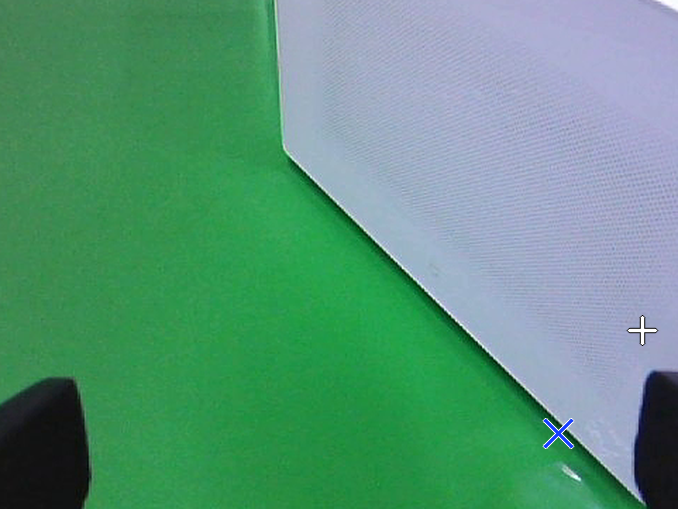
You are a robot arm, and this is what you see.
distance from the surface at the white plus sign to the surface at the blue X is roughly 154 mm
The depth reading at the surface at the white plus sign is 391 mm.
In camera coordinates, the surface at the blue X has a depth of 525 mm.
